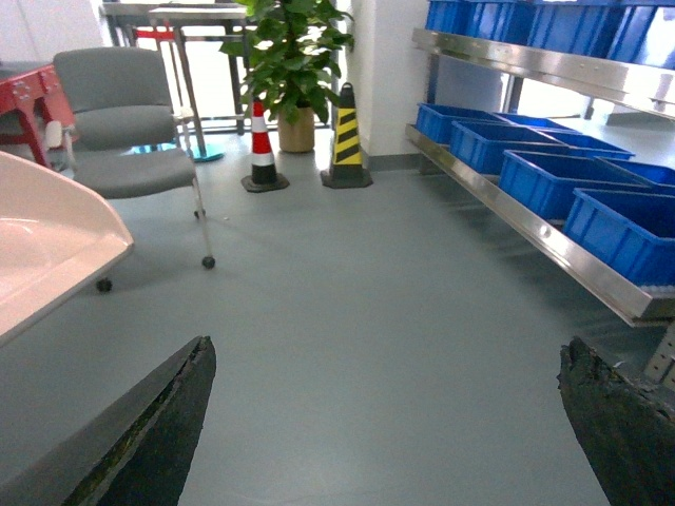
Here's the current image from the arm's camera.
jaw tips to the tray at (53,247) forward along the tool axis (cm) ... 17
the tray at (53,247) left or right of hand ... left
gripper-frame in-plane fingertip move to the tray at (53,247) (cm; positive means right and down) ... -21, 6
